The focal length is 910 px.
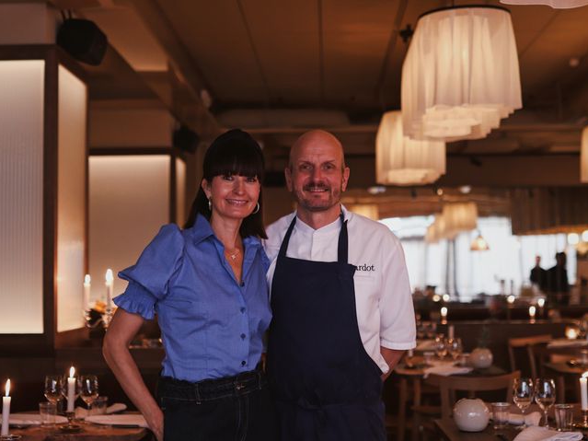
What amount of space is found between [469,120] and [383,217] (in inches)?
406

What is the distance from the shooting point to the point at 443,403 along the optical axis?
15.5ft

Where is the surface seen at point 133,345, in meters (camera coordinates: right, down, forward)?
(-1.01, 0.79, 5.74)

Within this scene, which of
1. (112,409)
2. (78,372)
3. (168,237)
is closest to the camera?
(168,237)

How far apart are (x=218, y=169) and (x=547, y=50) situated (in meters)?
6.67

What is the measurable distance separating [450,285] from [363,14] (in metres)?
9.12

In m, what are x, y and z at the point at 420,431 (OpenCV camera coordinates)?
(0.88, 1.47, 6.36)

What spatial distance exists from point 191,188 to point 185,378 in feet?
27.7

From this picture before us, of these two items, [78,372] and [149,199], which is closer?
[78,372]

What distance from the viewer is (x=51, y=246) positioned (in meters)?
5.21

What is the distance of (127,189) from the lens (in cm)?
921

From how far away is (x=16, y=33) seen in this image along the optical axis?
5.31m

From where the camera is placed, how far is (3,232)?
527cm

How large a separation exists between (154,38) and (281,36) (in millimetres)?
1503

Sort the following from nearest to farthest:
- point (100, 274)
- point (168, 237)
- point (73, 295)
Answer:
point (168, 237), point (73, 295), point (100, 274)

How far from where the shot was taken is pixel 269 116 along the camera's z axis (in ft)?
34.6

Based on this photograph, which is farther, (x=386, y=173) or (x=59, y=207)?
(x=386, y=173)

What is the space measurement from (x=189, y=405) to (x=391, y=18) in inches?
214

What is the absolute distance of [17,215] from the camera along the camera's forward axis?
17.3 feet

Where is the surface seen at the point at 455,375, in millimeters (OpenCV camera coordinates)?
(958, 919, 5410)

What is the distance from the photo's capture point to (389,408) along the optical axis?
7420 millimetres

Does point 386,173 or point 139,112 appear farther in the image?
point 139,112

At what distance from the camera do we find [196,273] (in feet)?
7.77
